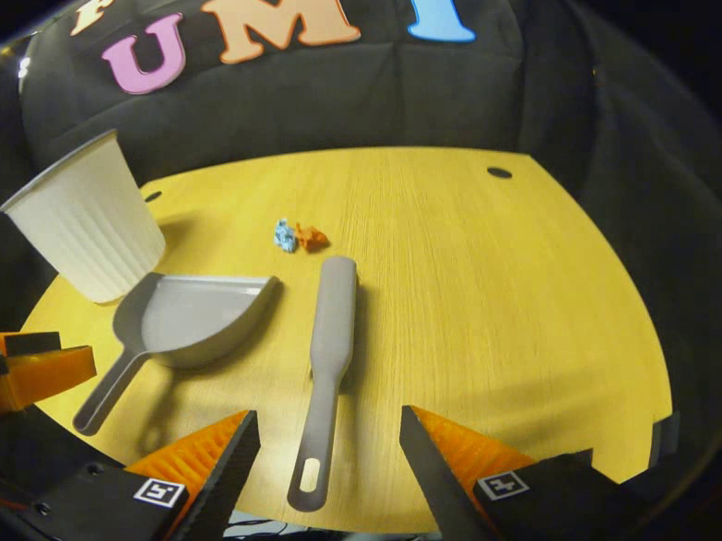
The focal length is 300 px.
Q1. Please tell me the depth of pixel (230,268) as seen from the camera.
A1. 344 mm.

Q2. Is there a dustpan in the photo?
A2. Yes, there is a grey dustpan on the left side.

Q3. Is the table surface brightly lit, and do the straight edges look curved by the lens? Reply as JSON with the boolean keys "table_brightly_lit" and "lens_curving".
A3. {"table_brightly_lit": true, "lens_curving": true}

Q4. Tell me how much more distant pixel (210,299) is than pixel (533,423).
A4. 115 mm.

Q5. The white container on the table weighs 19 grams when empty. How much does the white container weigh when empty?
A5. The white container weighs 19 grams when empty.

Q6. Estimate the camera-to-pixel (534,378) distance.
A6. 211 mm.

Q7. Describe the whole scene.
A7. A yellowish wooden table holds a white ribbed container, a grey dustpan, a grey brush lying with its handle toward the camera, and two small crumpled bits, one blue and one orange. Dark fabric surrounds the table, with colourful letters on it at the top. Black and orange gripper fingers with square markers reach in from the bottom.

